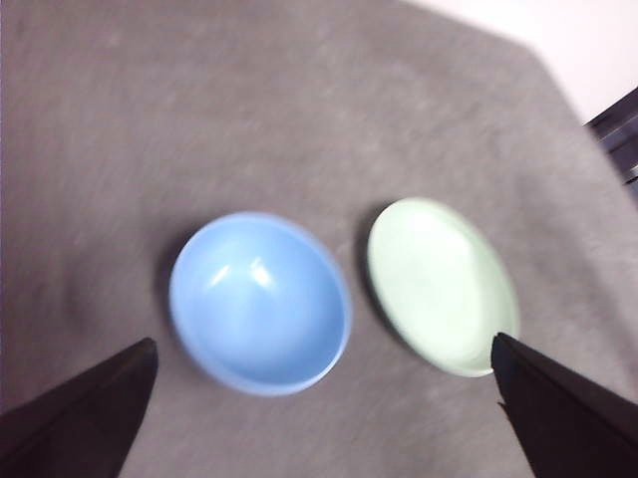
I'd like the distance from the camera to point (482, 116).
759 mm.
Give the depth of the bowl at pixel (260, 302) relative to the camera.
375 mm.
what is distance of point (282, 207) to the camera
440 mm.
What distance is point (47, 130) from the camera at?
353 mm.
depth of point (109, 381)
99 mm.
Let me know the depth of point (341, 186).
497 mm.
